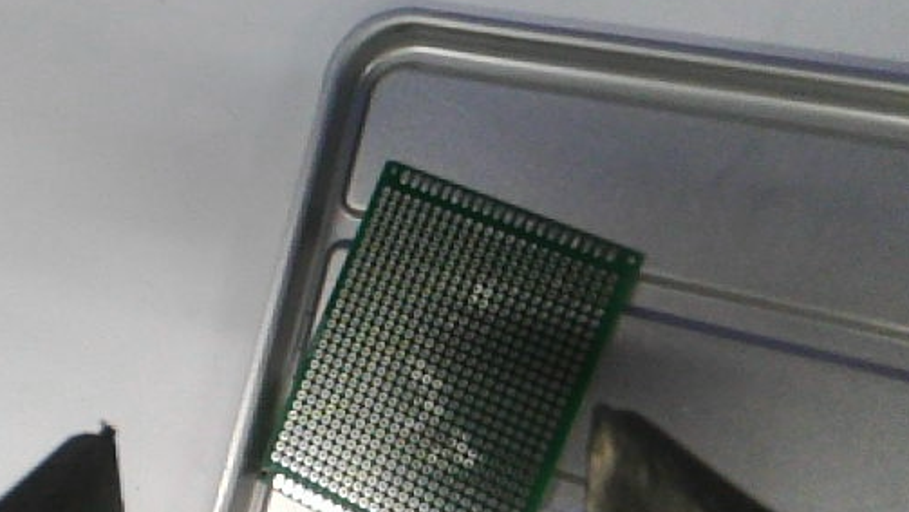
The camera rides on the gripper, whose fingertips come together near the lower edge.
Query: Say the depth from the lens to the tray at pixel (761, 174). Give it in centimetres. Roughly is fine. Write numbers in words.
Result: nineteen centimetres
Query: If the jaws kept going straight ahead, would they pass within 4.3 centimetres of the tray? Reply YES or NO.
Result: NO
